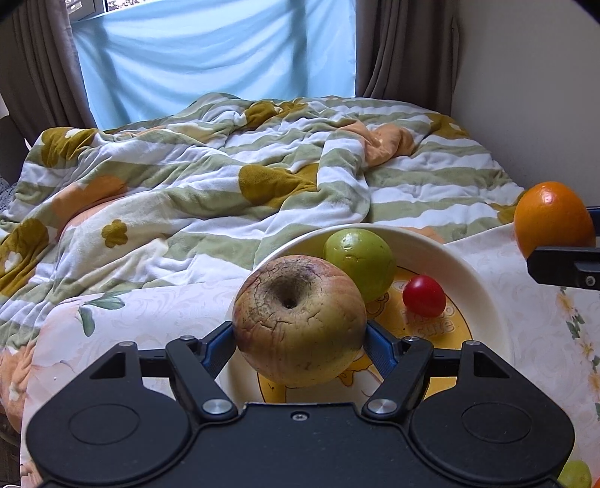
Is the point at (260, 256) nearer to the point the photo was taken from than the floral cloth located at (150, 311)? no
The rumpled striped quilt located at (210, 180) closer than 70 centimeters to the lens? yes
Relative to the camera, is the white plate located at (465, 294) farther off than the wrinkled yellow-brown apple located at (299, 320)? yes
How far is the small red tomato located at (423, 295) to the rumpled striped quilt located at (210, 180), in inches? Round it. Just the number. 20
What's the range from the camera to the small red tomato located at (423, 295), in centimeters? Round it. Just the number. 18
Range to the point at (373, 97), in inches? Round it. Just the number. 42
